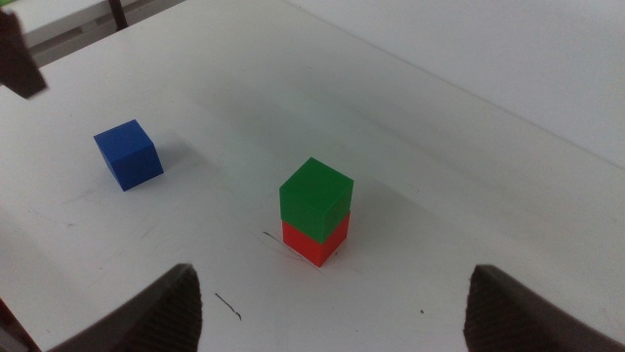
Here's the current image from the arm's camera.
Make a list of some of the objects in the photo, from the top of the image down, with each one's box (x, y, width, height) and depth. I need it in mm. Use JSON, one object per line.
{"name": "blue cube", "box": [94, 120, 69, 72], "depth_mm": 480}
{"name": "green cube", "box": [279, 157, 75, 86], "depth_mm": 384}
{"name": "red cube", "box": [282, 212, 69, 55], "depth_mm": 436}

